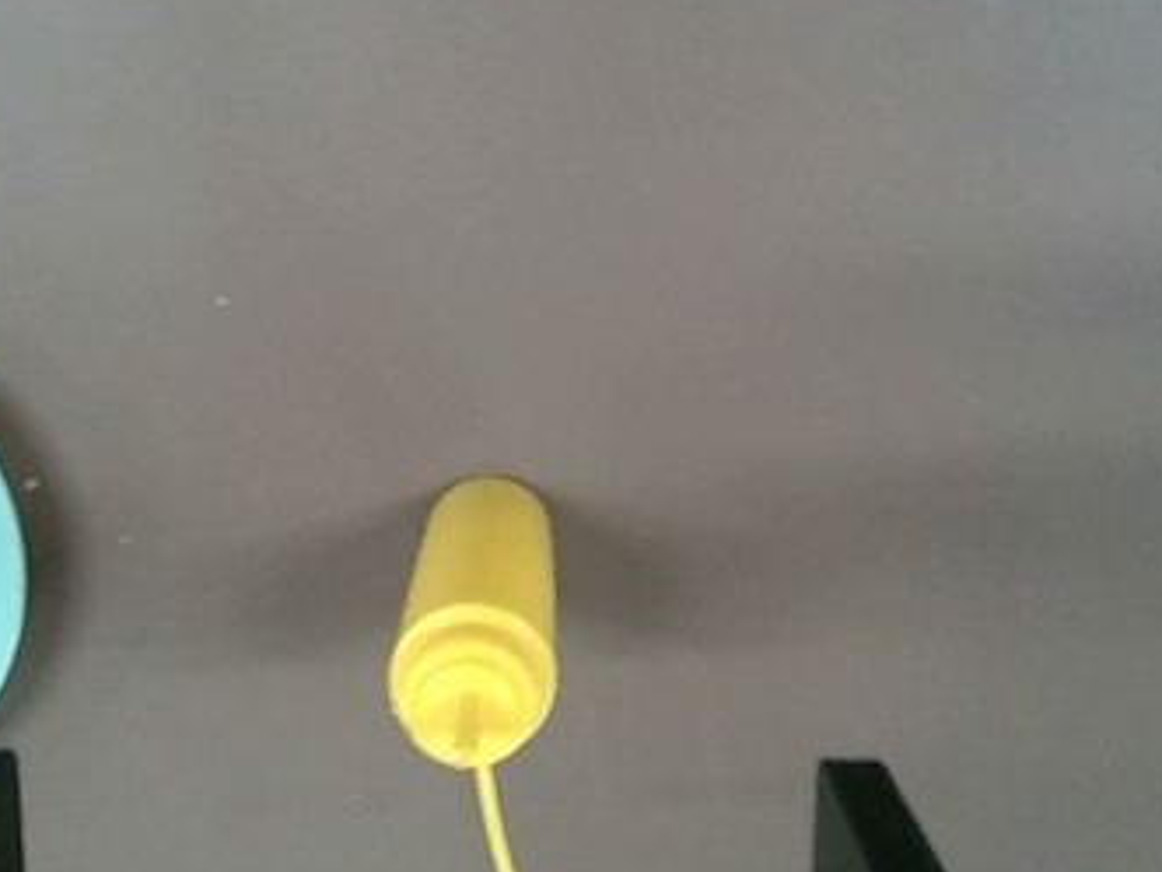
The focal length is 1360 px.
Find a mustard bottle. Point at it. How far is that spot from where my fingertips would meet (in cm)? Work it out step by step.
Where the fingertips would meet: at (430, 790), depth ≈ 16.4 cm
Mustard bottle: at (474, 628), depth ≈ 38.6 cm
Forward = object depth − fingertip depth = 38.6 − 16.4 = 22.2 cm
Right of the fingertips ≈ -0.2 cm
Down from the fingertips ≈ 3.5 cm
Total distance = √(forward² + right² + down²) = √(22.2² + (-0.2)² + 3.5²) = 22.5 cm
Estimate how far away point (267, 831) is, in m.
0.55
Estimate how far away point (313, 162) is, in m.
0.50
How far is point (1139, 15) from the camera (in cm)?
48.7
